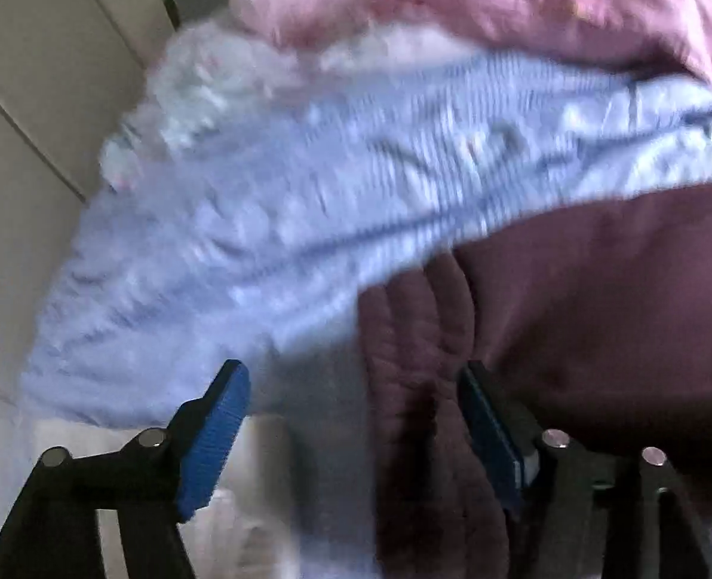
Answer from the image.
farther from viewpoint the spot at pixel (577,50) vs the ribbed waistband @ (417,344): the spot at pixel (577,50)
the spot at pixel (312,352) z distance from camera: 10 in
the spot at pixel (97,319) camera range: 14 in
